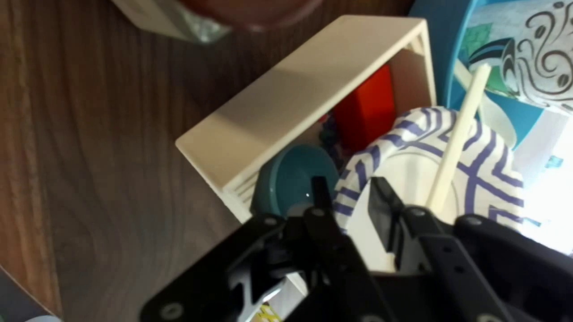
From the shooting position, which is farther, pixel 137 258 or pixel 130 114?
pixel 137 258

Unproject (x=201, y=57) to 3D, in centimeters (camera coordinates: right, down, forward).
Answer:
(-4.4, -5.4, 16.7)

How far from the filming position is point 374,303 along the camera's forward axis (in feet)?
0.239

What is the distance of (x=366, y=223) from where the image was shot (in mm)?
192

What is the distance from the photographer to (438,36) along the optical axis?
19.3 cm

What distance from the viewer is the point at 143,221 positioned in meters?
0.182

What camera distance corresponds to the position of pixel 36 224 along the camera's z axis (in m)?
0.152

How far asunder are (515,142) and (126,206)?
297mm

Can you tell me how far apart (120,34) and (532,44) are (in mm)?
236

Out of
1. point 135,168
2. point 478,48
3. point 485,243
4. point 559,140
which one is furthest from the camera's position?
point 559,140

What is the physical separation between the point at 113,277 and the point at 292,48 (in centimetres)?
16.7

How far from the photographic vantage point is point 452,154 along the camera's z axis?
17.5 cm

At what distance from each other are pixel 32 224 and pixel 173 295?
0.364 ft

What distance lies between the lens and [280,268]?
120 mm

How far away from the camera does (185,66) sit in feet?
0.538

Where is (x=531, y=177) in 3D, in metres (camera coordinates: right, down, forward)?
(0.403, 0.026, 0.547)

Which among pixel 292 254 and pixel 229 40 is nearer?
pixel 292 254

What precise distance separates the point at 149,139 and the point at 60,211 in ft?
0.172

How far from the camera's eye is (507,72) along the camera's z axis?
224mm

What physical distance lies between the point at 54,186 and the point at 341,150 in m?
0.158

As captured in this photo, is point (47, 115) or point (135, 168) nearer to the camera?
point (47, 115)

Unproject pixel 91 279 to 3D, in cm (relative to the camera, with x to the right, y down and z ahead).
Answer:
(-10.6, 6.4, 17.8)

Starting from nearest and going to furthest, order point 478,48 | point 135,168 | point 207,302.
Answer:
point 207,302 → point 135,168 → point 478,48
